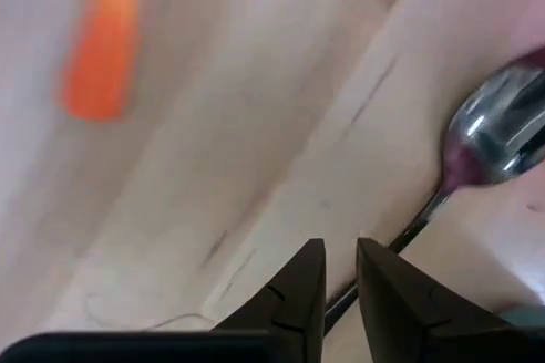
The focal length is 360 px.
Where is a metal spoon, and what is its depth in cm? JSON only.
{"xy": [521, 111], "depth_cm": 12.6}
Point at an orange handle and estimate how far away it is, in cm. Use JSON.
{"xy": [101, 55], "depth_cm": 10.8}
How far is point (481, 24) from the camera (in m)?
0.138
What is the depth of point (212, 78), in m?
0.119
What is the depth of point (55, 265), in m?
0.121
